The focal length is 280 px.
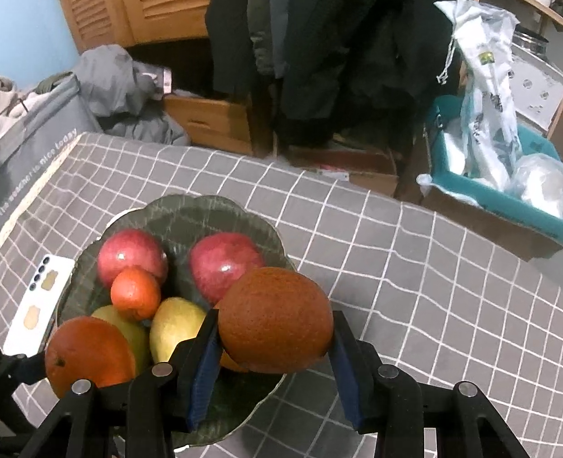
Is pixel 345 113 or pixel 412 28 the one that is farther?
pixel 345 113

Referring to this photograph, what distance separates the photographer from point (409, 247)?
254 mm

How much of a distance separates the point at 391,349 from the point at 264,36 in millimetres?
525

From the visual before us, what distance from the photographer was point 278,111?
765 millimetres

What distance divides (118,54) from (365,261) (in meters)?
0.811

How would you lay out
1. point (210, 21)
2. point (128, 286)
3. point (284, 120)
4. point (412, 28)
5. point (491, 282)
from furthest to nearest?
point (284, 120)
point (210, 21)
point (412, 28)
point (491, 282)
point (128, 286)

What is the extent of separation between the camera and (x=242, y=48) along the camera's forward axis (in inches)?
18.37

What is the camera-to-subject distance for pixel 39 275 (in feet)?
0.880

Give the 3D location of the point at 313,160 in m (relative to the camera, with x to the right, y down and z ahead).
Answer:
(0.082, -0.175, 0.696)

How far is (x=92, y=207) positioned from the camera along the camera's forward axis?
341 millimetres

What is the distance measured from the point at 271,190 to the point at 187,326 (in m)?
0.177

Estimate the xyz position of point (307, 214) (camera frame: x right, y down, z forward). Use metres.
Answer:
(0.027, -0.016, 0.293)

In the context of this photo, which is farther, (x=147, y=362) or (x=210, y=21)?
(x=210, y=21)

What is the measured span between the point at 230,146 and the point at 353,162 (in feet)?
1.258

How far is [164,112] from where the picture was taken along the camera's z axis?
2.685 ft

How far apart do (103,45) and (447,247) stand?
3.153 feet

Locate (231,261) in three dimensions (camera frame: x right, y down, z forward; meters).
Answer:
(-0.037, 0.024, 0.206)

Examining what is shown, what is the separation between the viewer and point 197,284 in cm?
21.0

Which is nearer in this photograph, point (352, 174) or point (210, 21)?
point (210, 21)

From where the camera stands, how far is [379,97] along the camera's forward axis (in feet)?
1.624

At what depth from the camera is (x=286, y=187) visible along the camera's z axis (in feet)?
1.018

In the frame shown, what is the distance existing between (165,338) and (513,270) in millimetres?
357

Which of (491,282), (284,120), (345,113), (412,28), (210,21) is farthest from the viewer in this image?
(284,120)
